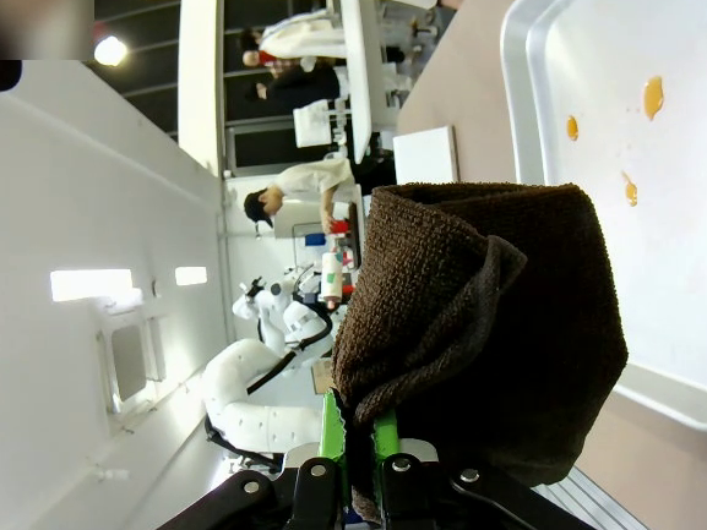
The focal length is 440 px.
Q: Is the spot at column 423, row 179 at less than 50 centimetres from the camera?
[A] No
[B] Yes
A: A
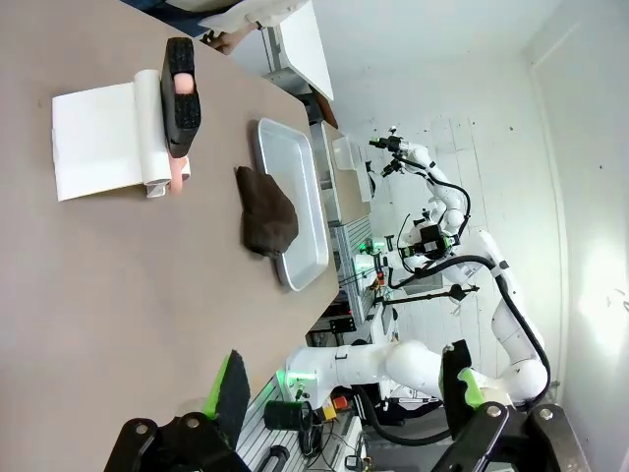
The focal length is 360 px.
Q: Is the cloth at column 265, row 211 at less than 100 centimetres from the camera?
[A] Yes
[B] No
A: A
